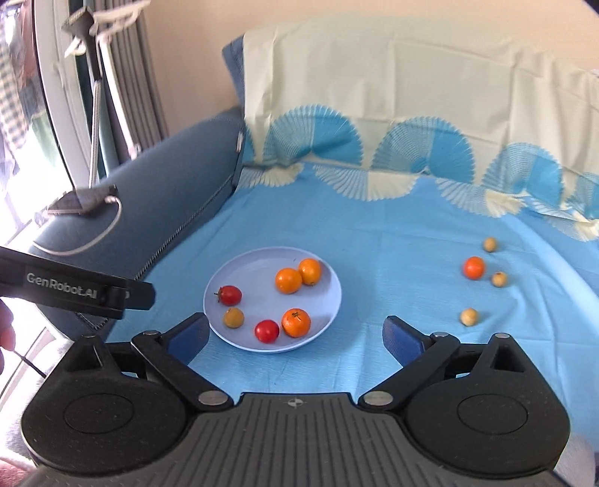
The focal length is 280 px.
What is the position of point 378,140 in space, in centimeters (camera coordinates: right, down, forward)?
(19.2, -26.2, 60.6)

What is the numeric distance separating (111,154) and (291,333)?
2.774 feet

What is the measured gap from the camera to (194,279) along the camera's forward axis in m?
0.426

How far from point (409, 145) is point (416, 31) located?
29.2 centimetres

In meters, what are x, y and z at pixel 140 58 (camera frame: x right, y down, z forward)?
(-0.576, -0.709, 0.727)

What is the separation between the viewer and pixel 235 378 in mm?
303

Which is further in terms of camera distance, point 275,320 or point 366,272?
point 366,272

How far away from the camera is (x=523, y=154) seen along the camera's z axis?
49.2 cm

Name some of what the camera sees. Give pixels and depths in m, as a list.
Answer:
- small orange fruit [474, 268]: 0.375 m
- brownish longan [234, 317]: 0.352 m
- pale blue plate [255, 269]: 0.431 m

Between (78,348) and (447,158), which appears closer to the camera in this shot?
(78,348)

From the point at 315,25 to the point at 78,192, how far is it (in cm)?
63.3

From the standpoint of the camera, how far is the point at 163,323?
358 mm

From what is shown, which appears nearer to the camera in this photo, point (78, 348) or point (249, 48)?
point (78, 348)

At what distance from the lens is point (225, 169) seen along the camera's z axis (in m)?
0.634

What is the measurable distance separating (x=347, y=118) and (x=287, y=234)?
32.3 centimetres

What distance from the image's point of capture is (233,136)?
2.157 ft

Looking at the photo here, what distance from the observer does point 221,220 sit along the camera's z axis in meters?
0.531

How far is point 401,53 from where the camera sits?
0.491 meters
